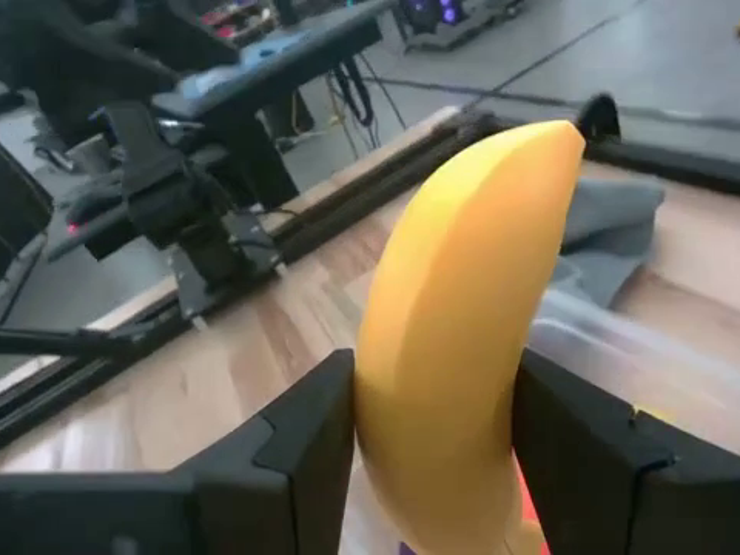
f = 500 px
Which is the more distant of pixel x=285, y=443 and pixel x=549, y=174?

Pixel x=549, y=174.

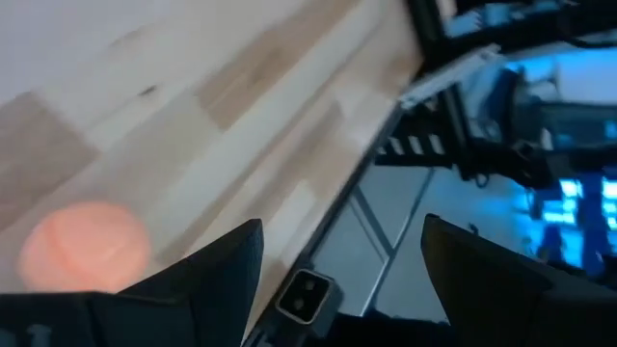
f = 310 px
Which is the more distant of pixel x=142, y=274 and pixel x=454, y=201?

Pixel x=454, y=201.

